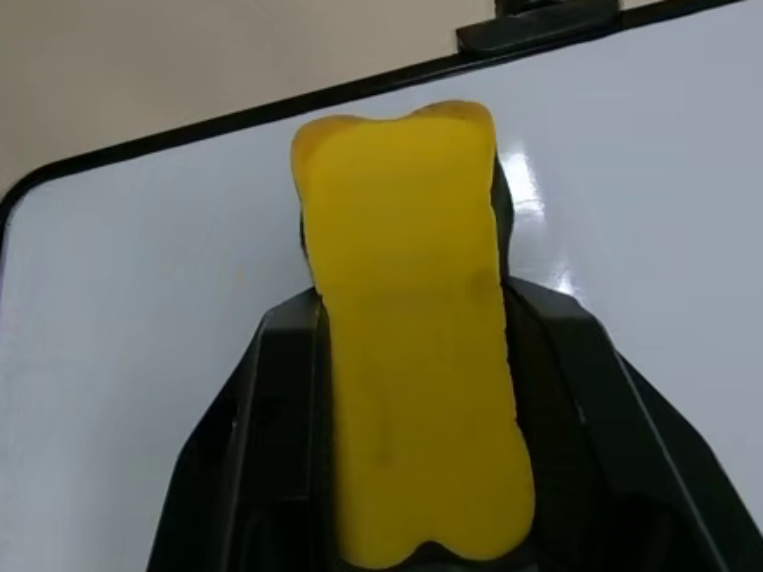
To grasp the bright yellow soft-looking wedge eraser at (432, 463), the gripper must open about two centimetres.
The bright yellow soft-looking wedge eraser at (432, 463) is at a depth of eight centimetres.
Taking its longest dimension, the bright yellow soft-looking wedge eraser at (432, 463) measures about six centimetres.
